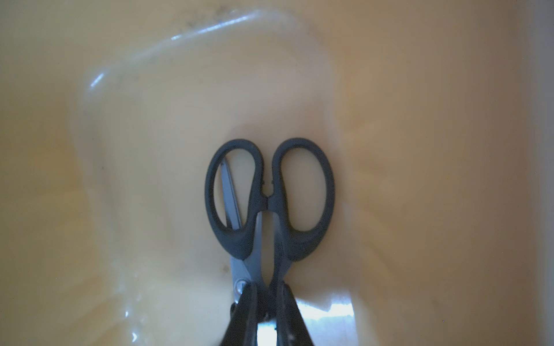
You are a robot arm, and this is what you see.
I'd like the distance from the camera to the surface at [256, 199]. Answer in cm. Roughly 9.3 centimeters.
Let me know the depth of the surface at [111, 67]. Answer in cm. Roughly 9.7 centimeters.
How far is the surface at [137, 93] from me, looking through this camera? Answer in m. Roughly 0.098 meters.
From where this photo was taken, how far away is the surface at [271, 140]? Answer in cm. Roughly 8.9 centimeters.
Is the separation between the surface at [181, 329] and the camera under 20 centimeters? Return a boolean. True
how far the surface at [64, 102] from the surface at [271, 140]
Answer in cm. Roughly 11.5 centimeters.
